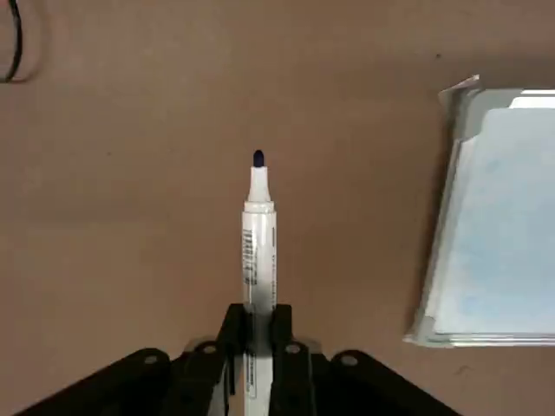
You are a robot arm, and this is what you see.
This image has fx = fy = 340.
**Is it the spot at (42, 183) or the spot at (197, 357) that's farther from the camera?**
the spot at (42, 183)

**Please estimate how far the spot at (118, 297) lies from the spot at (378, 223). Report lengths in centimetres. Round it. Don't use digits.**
thirty-one centimetres

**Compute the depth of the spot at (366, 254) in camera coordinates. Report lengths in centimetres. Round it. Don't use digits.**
thirty-seven centimetres

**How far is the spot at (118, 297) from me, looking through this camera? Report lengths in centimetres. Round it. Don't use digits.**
forty centimetres

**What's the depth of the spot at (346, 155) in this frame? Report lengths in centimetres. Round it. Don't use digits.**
thirty-three centimetres

